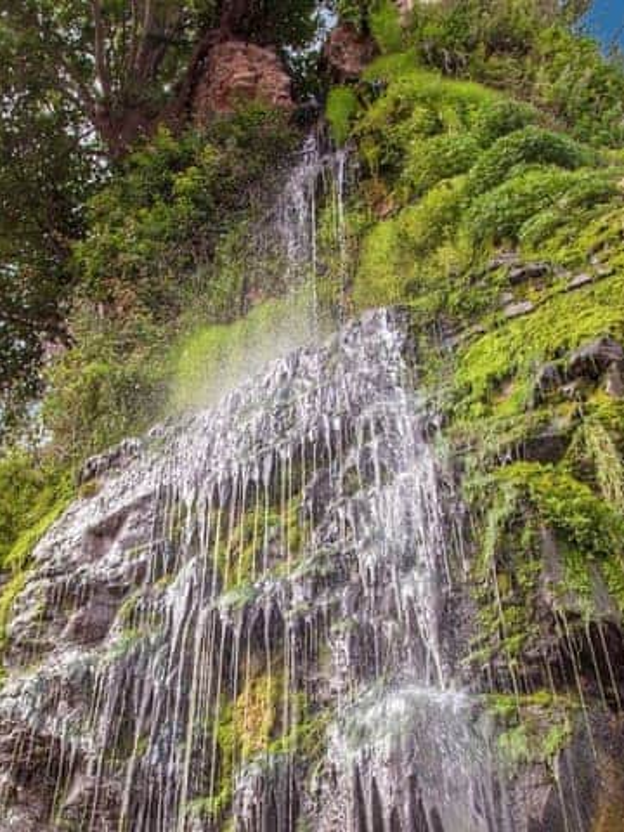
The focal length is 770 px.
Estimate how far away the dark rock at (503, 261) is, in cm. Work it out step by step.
Edge pixels: (486, 265), (520, 258)
Real span ≈ 32.2 cm
Span in pixels = √((520 − 486)² + (265 − 258)²) = 35 px
Depth = focal length × real span / span in pixels = 770 × 32.2 / 35 = 708.4 cm
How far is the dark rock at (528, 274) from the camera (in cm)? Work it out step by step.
Edge pixels: (506, 279), (548, 267)
Real span ≈ 39.1 cm
Span in pixels = √((548 − 506)² + (279 − 267)²) = 44 px
Depth = focal length × real span / span in pixels = 770 × 39.1 / 44 = 684.2 cm
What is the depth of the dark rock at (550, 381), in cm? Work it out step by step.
Edge pixels: (561, 363), (532, 398)
Real span ≈ 33.5 cm
Span in pixels = √((561 − 532)² + (398 − 363)²) = 45 px
Depth = focal length × real span / span in pixels = 770 × 33.5 / 45 = 573.2 cm
